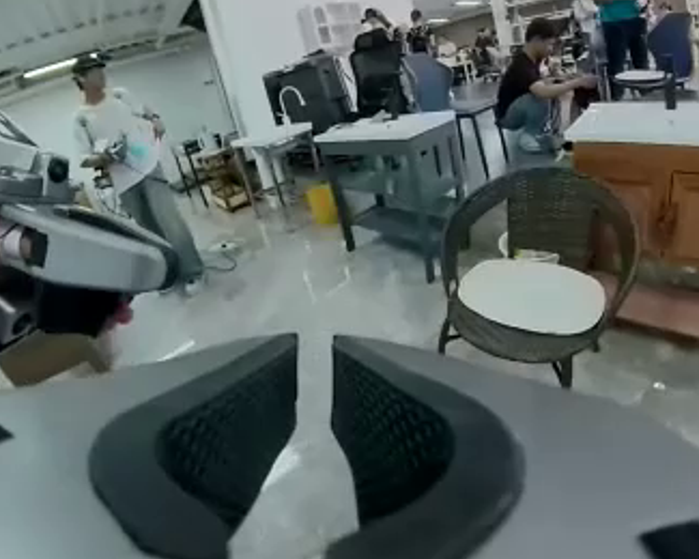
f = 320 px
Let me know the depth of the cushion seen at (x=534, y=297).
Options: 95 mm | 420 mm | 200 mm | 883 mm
883 mm
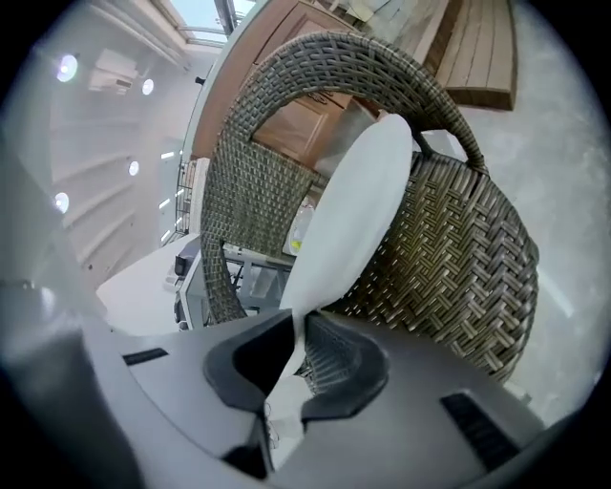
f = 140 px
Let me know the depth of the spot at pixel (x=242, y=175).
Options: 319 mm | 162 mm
319 mm
